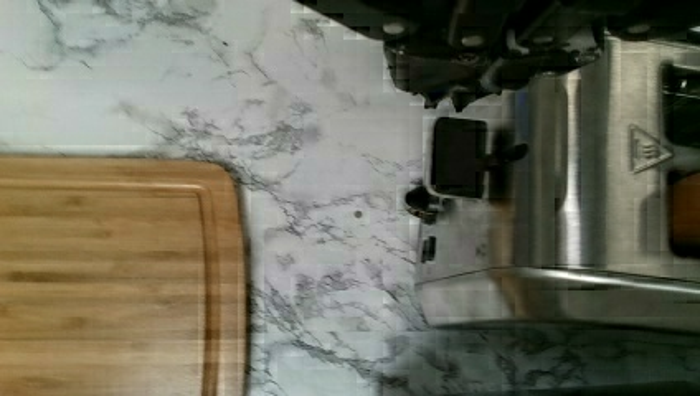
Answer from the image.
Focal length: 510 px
(1) How far does the camera sit from the point at (245, 241) in mm? Leave out the unit.
Solution: 373
(2) Which is closer to where the photo was taken from, the point at (279, 132) or the point at (619, 58)?
Solution: point at (619, 58)
(3) How far away does the point at (197, 91) sit from the point where this was shot in mm? Leave out the unit.
Solution: 394
(4) For the log: distance between the point at (466, 322) and the point at (619, 58) in mm? Leave out the unit.
Solution: 155
(5) For the point at (342, 98) and the point at (449, 278), which is farther from the camera?
Solution: point at (342, 98)
(6) Depth reading at the point at (466, 322) in mm? Leave out the unit.
Solution: 285
